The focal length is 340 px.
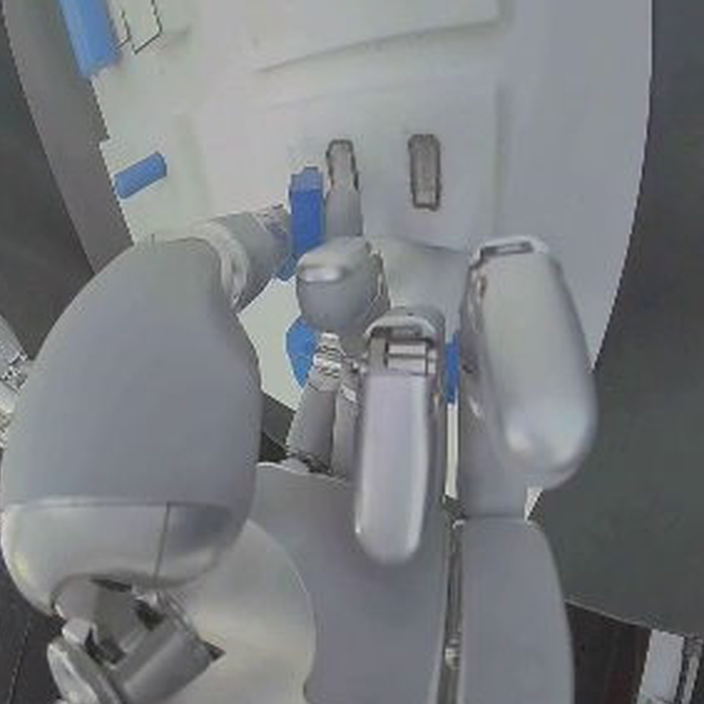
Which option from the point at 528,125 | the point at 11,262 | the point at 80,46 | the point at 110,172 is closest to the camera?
the point at 528,125

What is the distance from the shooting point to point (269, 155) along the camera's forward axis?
15.9 centimetres

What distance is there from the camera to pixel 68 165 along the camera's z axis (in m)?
0.357

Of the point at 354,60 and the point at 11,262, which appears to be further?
the point at 11,262

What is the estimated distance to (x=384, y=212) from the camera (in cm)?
14.3

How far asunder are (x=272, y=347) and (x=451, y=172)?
7.67 inches

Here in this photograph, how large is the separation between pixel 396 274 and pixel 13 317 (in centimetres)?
123.6

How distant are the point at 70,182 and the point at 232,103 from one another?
1.485 feet

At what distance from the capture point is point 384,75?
11.3 cm

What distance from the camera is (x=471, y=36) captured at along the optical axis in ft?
0.299

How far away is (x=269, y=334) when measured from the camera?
0.268 meters

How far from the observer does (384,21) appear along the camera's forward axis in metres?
0.095

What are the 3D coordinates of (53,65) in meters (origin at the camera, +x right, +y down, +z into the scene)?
(-0.361, -0.278, 0.244)

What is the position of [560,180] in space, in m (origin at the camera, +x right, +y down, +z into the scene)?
(0.076, -0.043, 0.104)

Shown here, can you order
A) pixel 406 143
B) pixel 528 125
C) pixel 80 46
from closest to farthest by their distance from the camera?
1. pixel 528 125
2. pixel 406 143
3. pixel 80 46

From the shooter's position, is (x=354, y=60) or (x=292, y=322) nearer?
(x=354, y=60)

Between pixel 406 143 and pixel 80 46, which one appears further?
pixel 80 46

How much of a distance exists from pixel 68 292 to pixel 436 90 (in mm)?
1272

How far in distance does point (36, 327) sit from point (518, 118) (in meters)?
1.334

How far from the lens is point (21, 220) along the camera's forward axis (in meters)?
0.652

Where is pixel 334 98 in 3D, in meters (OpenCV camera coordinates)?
(-0.004, -0.082, 0.124)

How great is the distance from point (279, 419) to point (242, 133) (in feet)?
0.778

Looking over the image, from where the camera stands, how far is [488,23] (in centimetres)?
8.6
